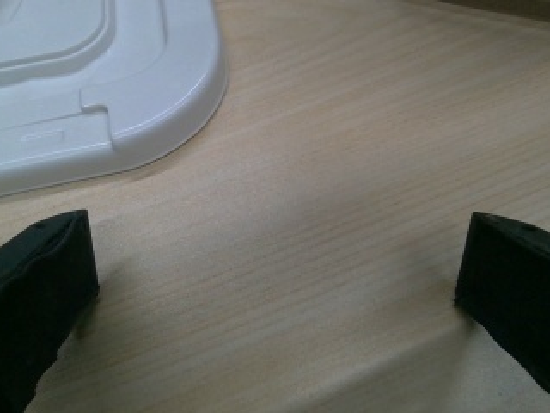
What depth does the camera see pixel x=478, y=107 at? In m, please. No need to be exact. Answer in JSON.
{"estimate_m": 0.13}
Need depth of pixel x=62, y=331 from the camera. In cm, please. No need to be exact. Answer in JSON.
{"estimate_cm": 7}
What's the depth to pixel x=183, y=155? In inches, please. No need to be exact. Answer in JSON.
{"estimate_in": 4}
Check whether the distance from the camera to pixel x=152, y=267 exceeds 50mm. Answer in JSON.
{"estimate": true}
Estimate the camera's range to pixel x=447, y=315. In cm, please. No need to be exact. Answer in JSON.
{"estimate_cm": 10}
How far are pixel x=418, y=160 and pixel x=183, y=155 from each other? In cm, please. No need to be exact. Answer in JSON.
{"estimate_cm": 7}
